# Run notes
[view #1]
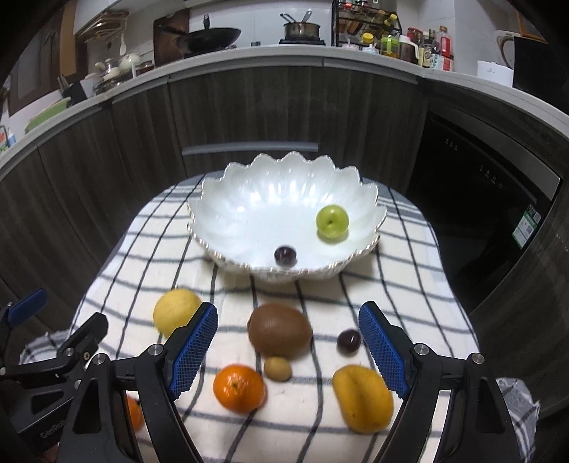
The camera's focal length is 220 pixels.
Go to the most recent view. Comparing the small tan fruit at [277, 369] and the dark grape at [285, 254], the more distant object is the dark grape.
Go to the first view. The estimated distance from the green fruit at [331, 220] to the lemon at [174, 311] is 8.9 inches.
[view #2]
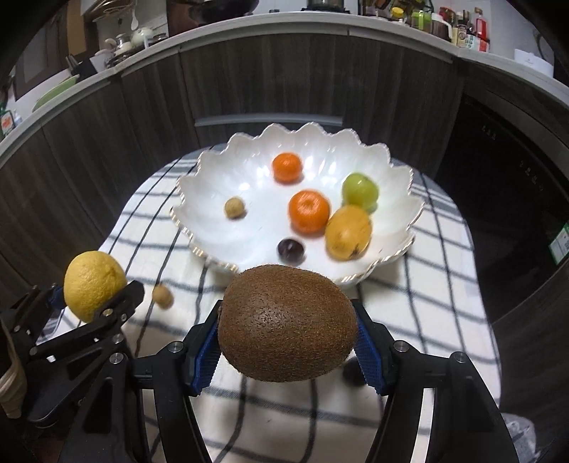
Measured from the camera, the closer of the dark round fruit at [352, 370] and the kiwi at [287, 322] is the kiwi.
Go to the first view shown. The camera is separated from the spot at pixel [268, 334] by 7.4 inches.
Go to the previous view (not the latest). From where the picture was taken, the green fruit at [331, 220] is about 11.8 inches away.
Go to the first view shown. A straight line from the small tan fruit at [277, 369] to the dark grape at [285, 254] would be 5.5 inches long.
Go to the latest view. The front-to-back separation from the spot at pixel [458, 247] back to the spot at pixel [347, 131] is 2.3 inches.
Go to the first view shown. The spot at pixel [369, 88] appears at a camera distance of 23.4 inches.
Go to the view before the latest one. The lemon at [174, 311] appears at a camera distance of 7.6 inches.
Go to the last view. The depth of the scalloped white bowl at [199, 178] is 10.5 inches.
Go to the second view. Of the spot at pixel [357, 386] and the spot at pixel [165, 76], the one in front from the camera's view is the spot at pixel [357, 386].
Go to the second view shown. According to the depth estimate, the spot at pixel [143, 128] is 30.2 inches from the camera.
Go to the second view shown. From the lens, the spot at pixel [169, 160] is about 36.1 inches away.
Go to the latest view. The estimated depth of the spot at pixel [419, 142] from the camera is 25.4 inches.
